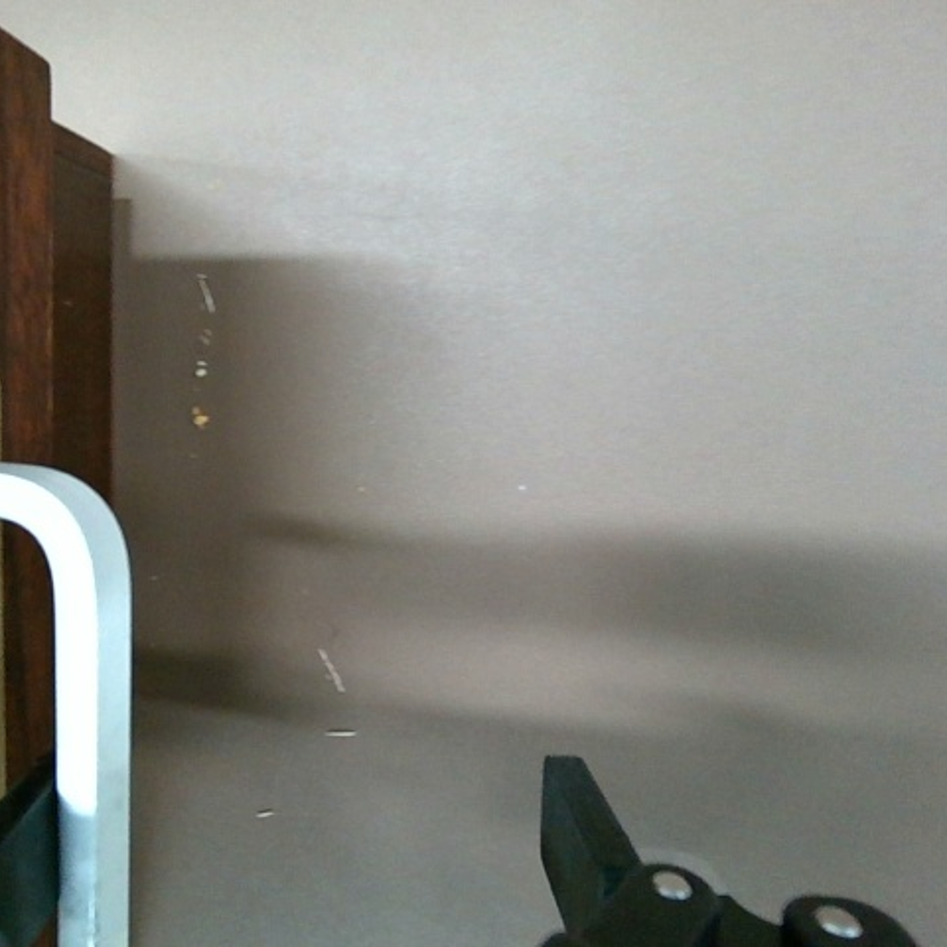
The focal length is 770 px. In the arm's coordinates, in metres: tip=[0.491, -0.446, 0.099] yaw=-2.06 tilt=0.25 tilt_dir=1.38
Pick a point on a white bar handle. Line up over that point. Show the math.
White bar handle: at (81, 652)
Spot straight below the gripper: (412, 608)
Offset right in the image: about -0.027 m
Offset up in the image: about 0.041 m (as if seen from straight overhead; perspective puts the point's pixel below the landing spot)
Image right, in the arm's axes = (cos(yaw), sin(yaw)) = (cos(-2.06), sin(-2.06)) = (-0.470, -0.883)
Image up, in the arm's axes = (-sin(yaw), cos(yaw)) = (0.883, -0.470)
Move = offset right * image right + offset up * image up = -0.027 * (-0.470, -0.883) + 0.041 * (0.883, -0.470) = (0.049, 0.005) m
New position = tip + move = (0.491, -0.446) + (0.049, 0.005) = (0.540, -0.441) m
Distance to move = sqrt(0.049^2 + 0.005^2) = 0.049 m
Lined up already (within 0.02 m)? 0.049 >= 0.02, so no
